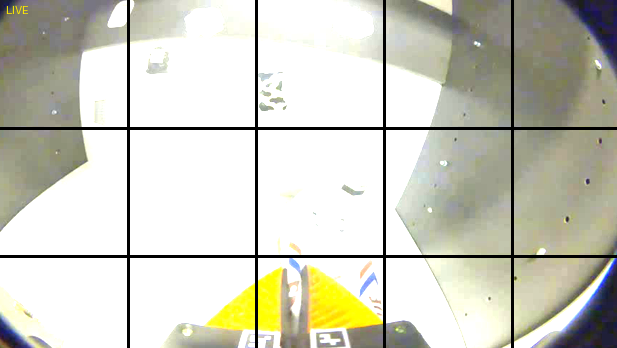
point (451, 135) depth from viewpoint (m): 0.224
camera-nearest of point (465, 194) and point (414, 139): point (465, 194)
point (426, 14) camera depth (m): 0.189
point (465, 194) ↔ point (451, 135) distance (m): 0.078
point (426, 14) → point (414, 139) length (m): 0.185
